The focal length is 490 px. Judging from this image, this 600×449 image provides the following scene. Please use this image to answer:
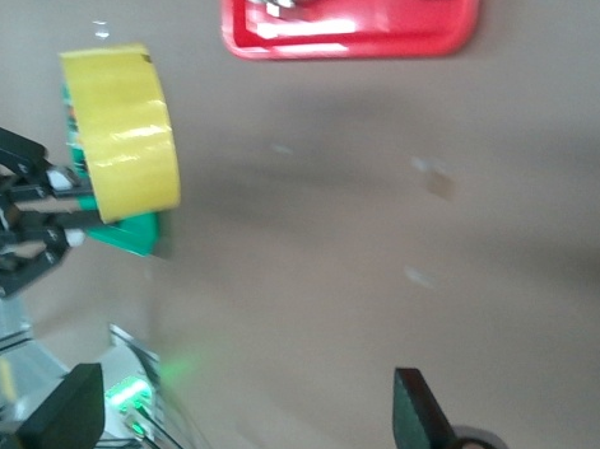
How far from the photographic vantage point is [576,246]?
45.2 cm

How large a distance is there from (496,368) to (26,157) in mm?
492

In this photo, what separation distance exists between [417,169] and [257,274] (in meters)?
0.319

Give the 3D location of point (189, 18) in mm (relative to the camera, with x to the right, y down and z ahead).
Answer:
(-165, -307, 712)

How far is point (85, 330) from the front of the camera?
125.6cm

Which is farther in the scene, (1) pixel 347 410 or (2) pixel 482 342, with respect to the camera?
(1) pixel 347 410

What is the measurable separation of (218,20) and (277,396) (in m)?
0.579

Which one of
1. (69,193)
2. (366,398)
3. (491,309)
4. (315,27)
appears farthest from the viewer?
(366,398)

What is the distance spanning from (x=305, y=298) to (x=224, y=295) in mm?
182

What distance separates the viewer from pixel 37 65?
108.7 cm

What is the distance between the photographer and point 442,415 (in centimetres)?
12.4

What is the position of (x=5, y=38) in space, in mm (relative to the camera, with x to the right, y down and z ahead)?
(-731, -462, 1171)

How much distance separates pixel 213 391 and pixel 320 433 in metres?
0.257

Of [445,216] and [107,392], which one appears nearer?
[445,216]

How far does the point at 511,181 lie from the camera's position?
47.4 centimetres

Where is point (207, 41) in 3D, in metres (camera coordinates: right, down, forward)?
(-0.135, -0.267, 0.699)

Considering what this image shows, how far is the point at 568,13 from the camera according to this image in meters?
0.406

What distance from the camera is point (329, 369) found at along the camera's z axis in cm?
70.3

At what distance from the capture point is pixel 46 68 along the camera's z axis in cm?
105.7

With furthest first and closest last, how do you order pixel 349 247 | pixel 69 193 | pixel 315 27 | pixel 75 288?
pixel 75 288 > pixel 349 247 > pixel 315 27 > pixel 69 193

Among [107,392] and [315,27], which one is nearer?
[315,27]

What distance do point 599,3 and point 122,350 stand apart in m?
1.072

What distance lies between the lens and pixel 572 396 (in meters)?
0.490
